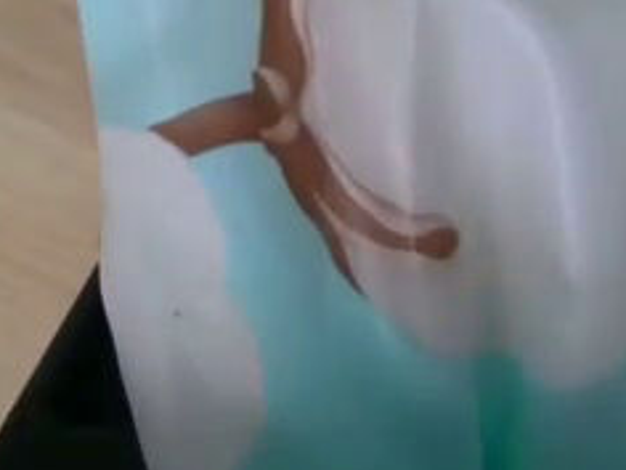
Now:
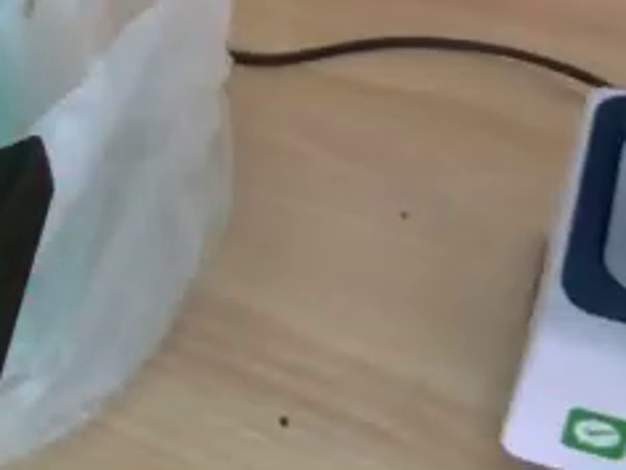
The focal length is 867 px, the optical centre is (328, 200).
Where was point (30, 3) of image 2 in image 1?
out of view
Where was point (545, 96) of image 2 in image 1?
out of view
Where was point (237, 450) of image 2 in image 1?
out of view
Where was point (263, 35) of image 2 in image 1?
out of view
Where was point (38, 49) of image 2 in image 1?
out of view
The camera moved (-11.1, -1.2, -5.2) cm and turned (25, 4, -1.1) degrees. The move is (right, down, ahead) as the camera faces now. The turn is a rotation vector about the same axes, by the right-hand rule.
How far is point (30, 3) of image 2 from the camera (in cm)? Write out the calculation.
Same point in image 1: out of view, so can't triangulate
Estimated depth: about 31.0 cm
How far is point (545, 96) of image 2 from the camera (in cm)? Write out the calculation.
Same point in image 1: out of view, so can't triangulate
Estimated depth: about 40.0 cm
